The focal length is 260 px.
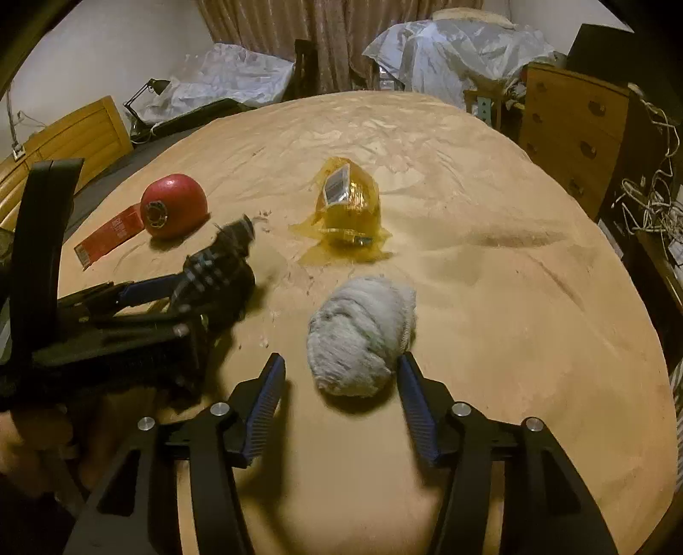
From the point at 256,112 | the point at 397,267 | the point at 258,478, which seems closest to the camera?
the point at 258,478

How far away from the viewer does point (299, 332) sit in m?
0.15

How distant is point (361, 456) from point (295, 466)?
3.2cm

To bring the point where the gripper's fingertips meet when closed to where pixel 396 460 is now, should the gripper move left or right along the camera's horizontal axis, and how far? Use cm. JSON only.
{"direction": "right", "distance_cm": 2.3}

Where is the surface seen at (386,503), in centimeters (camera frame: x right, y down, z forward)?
(1.9, 9.3, 8.4)

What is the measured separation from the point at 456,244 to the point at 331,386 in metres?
0.15

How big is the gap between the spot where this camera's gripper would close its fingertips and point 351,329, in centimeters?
3.1

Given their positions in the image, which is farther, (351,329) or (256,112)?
(256,112)

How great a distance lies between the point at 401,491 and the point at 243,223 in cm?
17.5

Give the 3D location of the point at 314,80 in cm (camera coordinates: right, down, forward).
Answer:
(-23.9, -178.9, 170.3)

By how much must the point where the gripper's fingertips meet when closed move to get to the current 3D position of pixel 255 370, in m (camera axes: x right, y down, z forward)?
(-0.050, 0.010, 0.009)

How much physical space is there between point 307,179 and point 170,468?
0.31 meters

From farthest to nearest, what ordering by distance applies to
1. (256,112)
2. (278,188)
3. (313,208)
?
(256,112)
(278,188)
(313,208)

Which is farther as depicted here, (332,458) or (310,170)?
(310,170)

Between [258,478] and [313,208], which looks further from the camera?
[313,208]

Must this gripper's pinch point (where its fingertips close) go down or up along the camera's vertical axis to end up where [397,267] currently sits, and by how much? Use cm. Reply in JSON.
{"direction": "up", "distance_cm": 5.2}

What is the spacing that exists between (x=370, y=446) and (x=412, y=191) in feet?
0.79

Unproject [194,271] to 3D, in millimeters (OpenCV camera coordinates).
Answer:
(-90, -11, 142)

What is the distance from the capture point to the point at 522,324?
0.434ft

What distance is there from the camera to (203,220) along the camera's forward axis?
265mm

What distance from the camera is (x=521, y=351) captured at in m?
0.12

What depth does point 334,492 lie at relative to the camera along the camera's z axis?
0.09 m

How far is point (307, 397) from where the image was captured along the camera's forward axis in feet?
0.41

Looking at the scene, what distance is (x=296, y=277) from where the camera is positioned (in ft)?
0.61

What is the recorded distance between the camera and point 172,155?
2.122ft

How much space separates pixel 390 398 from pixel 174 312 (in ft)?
0.40

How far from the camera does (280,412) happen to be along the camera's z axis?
0.12 m
